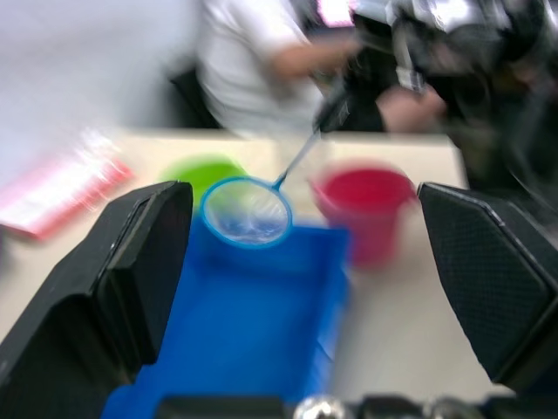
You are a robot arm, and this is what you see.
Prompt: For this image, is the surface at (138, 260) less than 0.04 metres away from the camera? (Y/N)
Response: N.

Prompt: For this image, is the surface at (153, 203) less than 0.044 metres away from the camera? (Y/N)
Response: N.

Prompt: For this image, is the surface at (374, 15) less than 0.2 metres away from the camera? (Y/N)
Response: N.

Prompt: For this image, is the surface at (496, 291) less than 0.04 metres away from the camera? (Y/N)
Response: N.

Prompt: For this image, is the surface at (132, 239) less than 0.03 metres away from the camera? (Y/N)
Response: N.

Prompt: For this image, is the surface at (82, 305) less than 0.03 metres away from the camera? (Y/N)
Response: N.

